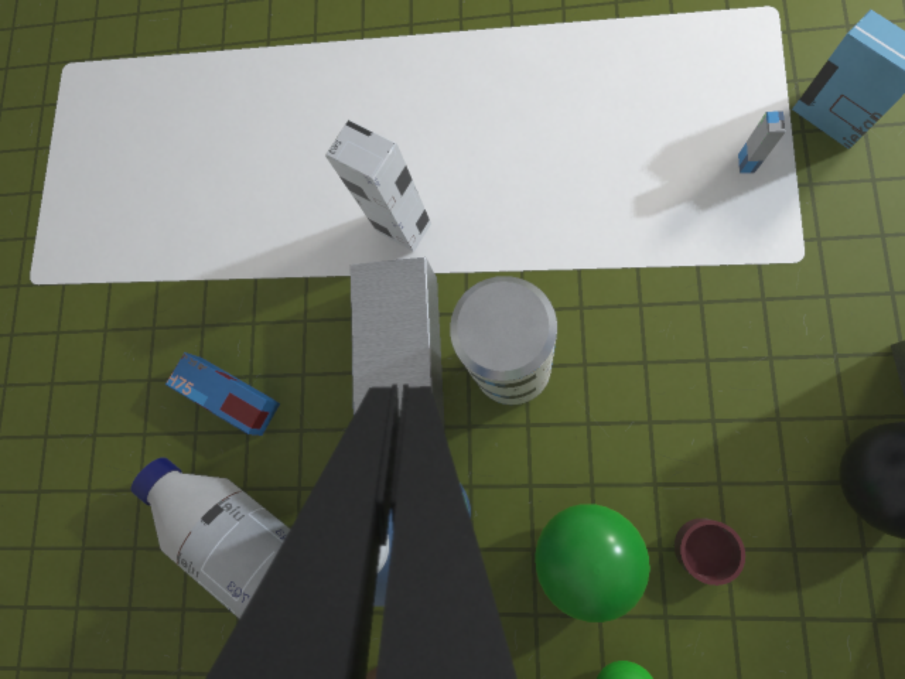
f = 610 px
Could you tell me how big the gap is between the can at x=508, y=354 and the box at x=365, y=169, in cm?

8.7

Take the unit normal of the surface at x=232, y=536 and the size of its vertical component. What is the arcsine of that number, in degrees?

62

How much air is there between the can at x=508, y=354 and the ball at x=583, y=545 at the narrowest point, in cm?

7.2

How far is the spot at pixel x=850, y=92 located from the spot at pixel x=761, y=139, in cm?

6.4

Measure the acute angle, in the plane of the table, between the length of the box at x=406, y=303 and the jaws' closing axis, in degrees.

88

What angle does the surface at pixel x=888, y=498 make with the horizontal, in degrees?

49

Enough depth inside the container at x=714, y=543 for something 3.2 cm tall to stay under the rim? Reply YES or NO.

NO

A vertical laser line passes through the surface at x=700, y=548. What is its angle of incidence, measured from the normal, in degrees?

0

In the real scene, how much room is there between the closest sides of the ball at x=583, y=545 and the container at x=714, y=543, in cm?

2.4

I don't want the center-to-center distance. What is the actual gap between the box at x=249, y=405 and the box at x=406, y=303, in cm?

6.8

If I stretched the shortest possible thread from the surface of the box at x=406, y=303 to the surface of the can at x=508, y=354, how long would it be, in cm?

2.4

